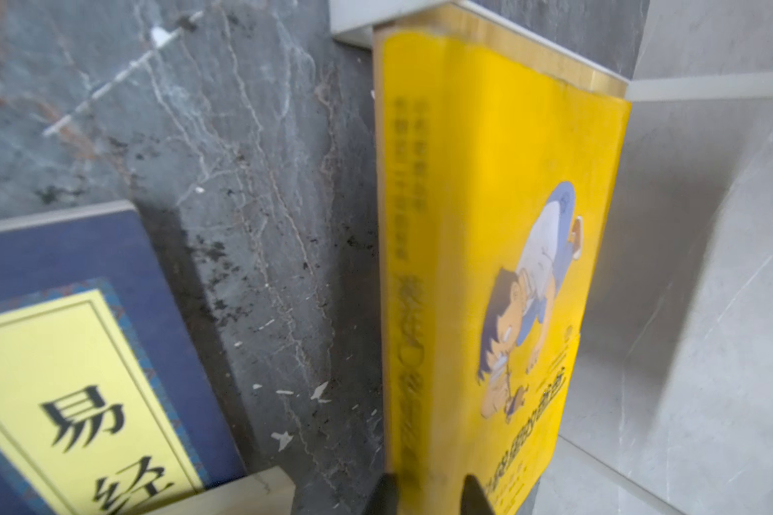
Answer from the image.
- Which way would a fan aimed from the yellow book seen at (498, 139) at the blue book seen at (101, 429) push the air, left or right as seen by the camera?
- left
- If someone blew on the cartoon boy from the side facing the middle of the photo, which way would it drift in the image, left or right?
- right
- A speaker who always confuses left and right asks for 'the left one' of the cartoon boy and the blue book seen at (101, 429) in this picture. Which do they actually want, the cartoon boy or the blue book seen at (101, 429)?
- the cartoon boy
